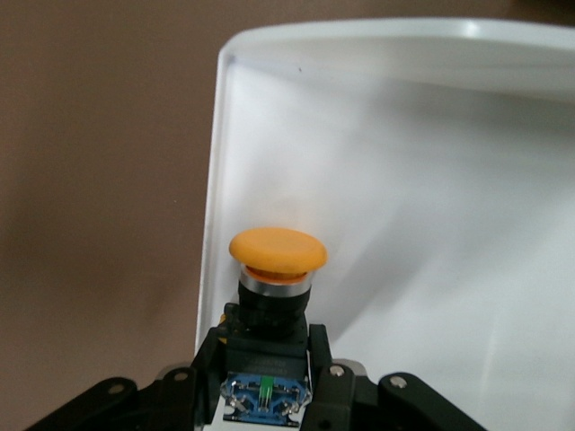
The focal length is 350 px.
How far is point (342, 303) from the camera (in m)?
0.183
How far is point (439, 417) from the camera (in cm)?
9.2
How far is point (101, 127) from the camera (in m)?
0.360
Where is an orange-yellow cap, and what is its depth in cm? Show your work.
Position in the image: (278, 251)
Edge pixels: (231, 253), (326, 253)
Apparent size = 326 − 231 = 95 px
True size ≈ 3.9 cm
Depth = focal length × true size ÷ apparent size = 350 × 3.9 ÷ 95 = 14.4 cm
